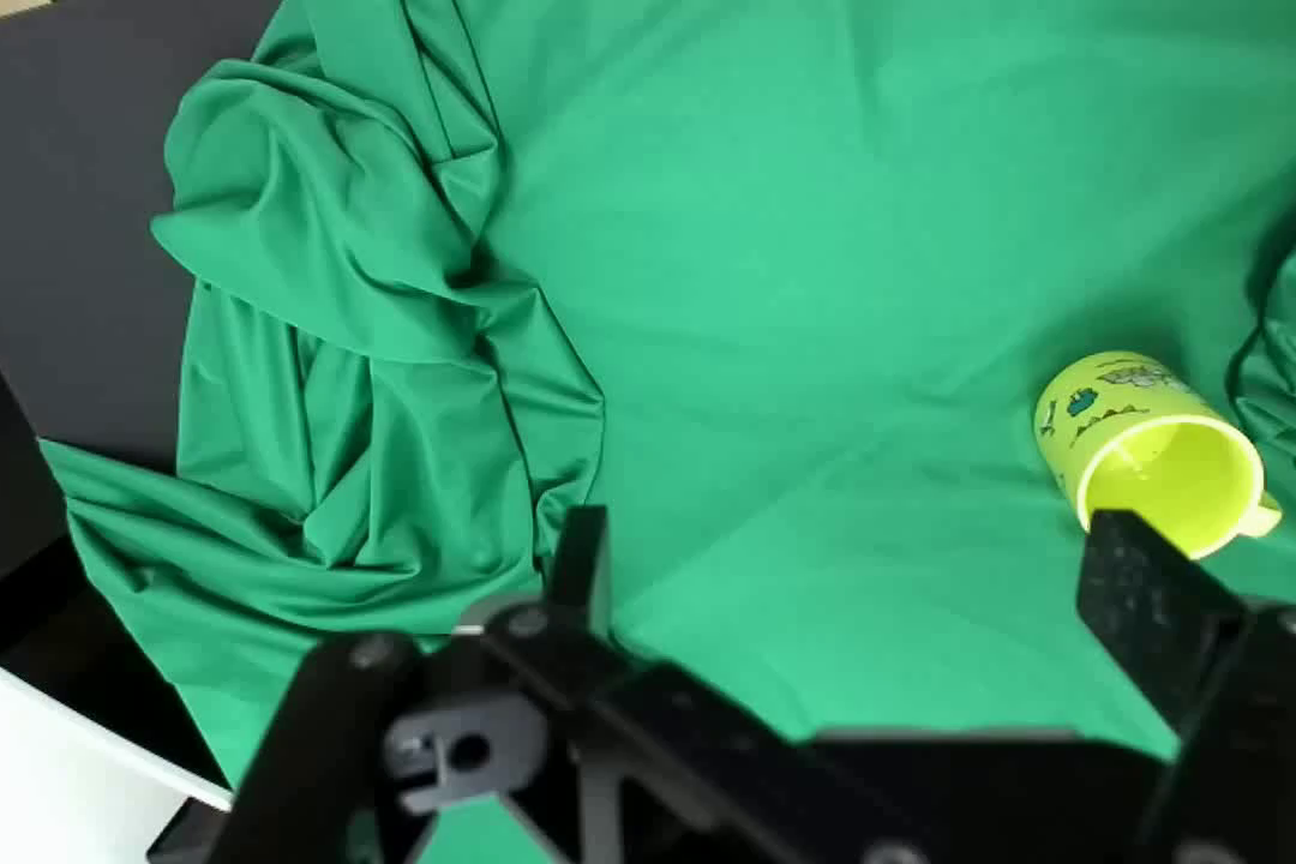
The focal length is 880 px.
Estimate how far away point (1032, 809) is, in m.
0.086
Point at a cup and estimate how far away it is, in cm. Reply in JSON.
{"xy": [1147, 454], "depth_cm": 51.7}
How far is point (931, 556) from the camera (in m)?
0.580
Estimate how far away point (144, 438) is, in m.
0.600
